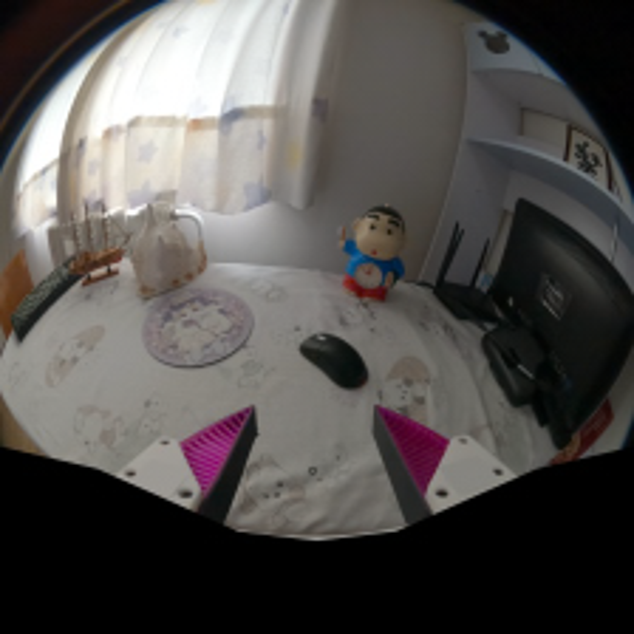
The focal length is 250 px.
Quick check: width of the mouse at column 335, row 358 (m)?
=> 0.060 m
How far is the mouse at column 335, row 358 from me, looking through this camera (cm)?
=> 39.0 cm
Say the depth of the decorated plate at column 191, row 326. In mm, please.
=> 419 mm
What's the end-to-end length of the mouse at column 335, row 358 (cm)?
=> 11.8 cm
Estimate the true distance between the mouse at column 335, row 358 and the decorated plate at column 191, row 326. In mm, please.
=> 269 mm
